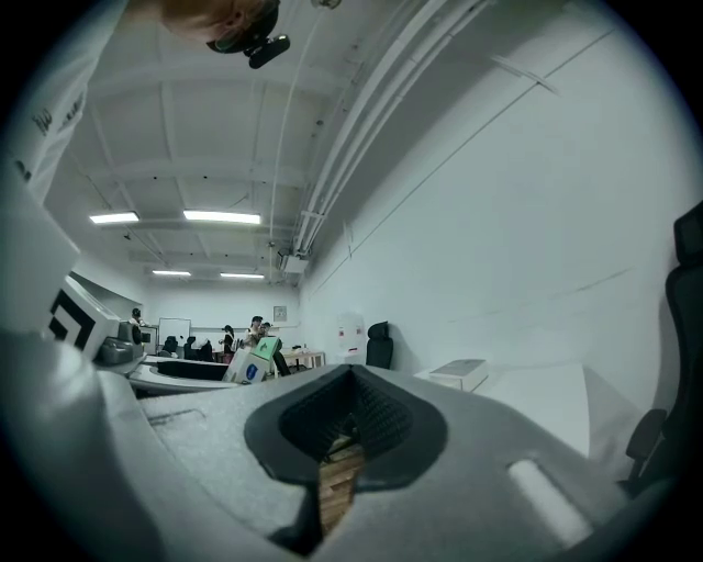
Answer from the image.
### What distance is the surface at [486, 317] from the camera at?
76.1 cm.

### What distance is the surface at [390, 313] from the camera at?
150.1 cm.

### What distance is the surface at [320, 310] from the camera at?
350.5 cm.

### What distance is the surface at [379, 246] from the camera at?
172.0 cm.

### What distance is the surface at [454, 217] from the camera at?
96.1 cm.

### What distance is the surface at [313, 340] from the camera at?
392.9 cm.

